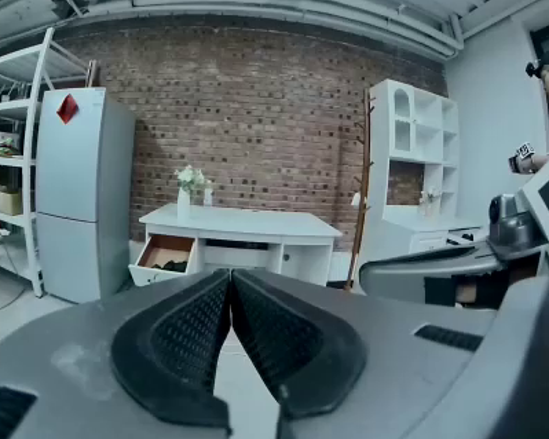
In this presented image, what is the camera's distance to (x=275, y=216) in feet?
5.27

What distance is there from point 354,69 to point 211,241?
2.06 meters

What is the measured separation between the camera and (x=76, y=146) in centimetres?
83.2

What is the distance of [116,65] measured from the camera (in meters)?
1.18

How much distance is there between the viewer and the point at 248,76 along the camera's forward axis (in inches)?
58.63

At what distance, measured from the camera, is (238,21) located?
1.33 meters

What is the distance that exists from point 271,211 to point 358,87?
143.2 centimetres

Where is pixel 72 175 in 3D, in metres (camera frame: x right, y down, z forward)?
(-1.199, -0.202, 0.870)

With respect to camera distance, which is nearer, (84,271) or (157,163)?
(84,271)

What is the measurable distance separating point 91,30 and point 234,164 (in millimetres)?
2059

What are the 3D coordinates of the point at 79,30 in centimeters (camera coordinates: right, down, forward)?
(-190.1, -182.3, 93.4)

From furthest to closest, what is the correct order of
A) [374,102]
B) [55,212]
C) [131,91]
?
[374,102], [131,91], [55,212]

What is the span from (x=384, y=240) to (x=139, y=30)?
2.85 meters

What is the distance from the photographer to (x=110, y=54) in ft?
3.70

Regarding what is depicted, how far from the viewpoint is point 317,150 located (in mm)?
1773

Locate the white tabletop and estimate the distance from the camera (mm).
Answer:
(245,223), 1302 mm

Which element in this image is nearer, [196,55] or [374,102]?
[196,55]

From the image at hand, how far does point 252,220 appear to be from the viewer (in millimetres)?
1386

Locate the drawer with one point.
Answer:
(163,259)
